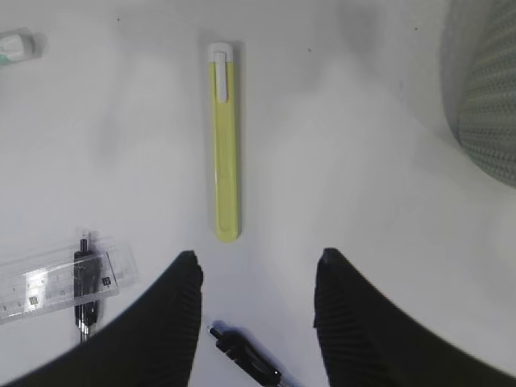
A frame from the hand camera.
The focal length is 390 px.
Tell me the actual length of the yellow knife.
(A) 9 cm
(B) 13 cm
B

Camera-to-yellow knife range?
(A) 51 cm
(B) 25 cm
B

